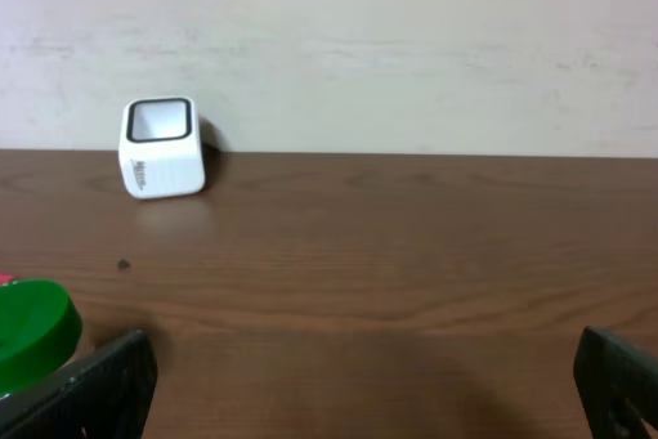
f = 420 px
estimated depth of the green lid (cm) = 21
lateral correction for the green lid = left
